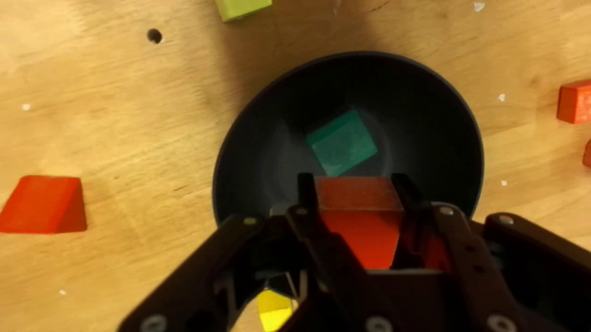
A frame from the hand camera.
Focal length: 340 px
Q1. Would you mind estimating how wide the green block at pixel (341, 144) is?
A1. Just about 3.9 centimeters.

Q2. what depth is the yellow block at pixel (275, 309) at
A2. I'd estimate 29.9 centimeters.

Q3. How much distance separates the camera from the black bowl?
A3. That's 23.4 centimeters.

